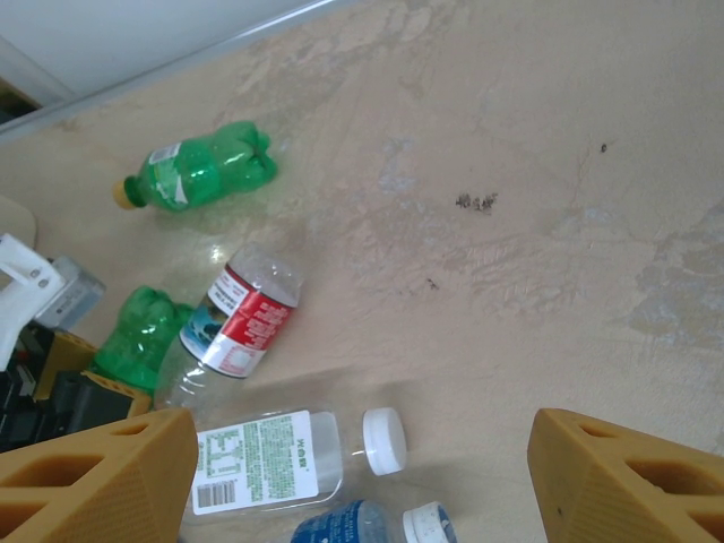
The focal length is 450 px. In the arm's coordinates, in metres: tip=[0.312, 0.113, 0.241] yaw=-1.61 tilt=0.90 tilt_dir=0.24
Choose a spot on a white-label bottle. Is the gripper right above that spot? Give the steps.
White-label bottle: pixel (277, 458)
Where the gripper would land: (475, 443)
Gap right in the image ≈ -0.123 m
Gap up in the image ≈ -0.010 m
Image right, in the arm's axes = (cos(yaw), sin(yaw)) = (cos(-1.61), sin(-1.61)) = (-0.039, -0.999)
Image up, in the arm's axes = (-sin(yaw), cos(yaw)) = (0.999, -0.039)
Move = gap right × image right + gap up × image up = -0.123 × (-0.039, -0.999) + (-0.010) × (0.999, -0.039) = (-0.005, 0.123) m
New position = tip + move = (0.312, 0.113) + (-0.005, 0.123) = (0.307, 0.236) m
Length of the move = √((-0.005)² + 0.123²) = 0.123 m
Lined up (within 0.02 m)? 0.123 ≥ 0.02, so no
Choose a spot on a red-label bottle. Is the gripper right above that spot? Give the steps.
Red-label bottle: pixel (243, 315)
Where the gripper would land: (475, 443)
Gap right in the image ≈ -0.144 m
Gap up in the image ≈ 0.083 m
Image right, in the arm's axes = (cos(yaw), sin(yaw)) = (cos(-1.61), sin(-1.61)) = (-0.039, -0.999)
Image up, in the arm's axes = (-sin(yaw), cos(yaw)) = (0.999, -0.039)
Move = gap right × image right + gap up × image up = -0.144 × (-0.039, -0.999) + 0.083 × (0.999, -0.039) = (0.089, 0.141) m
New position = tip + move = (0.312, 0.113) + (0.089, 0.141) = (0.401, 0.254) m
Length of the move = √(0.089² + 0.141²) = 0.167 m
Lined up (within 0.02 m)? 0.167 ≥ 0.02, so no
